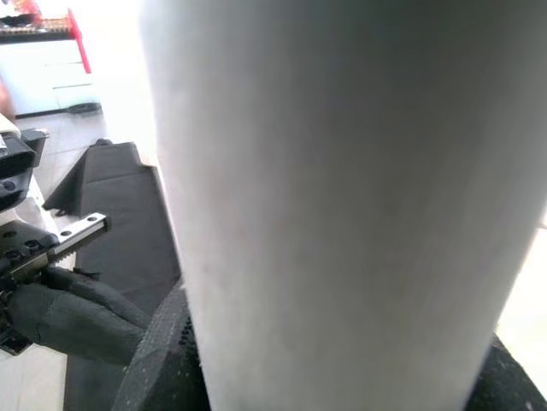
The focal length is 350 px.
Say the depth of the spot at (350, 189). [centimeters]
4.3 cm
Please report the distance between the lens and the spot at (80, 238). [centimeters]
20.2 cm
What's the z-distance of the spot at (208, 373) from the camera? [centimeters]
6.5 cm
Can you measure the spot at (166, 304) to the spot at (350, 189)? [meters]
0.050 m
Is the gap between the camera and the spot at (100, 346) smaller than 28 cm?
Yes
